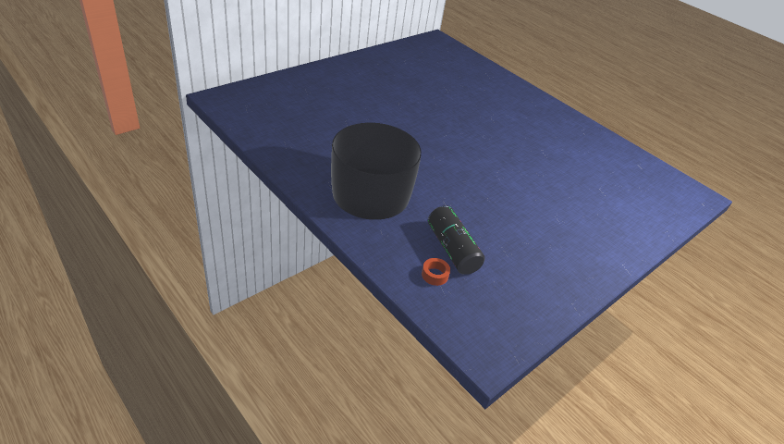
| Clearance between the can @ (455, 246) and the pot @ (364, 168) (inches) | 2.2 inches |
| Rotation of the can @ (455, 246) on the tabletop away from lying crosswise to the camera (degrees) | 68 deg |
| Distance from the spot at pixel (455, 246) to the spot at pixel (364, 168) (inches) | 11.8 inches |
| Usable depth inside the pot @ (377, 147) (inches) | 4.3 inches |
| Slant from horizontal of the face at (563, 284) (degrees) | 0 deg |
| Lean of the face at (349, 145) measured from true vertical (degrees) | 2 deg |
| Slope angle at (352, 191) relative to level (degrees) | 88 deg |
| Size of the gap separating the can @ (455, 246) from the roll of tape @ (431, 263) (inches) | 0.4 inches |
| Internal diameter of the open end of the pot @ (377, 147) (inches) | 6.4 inches |
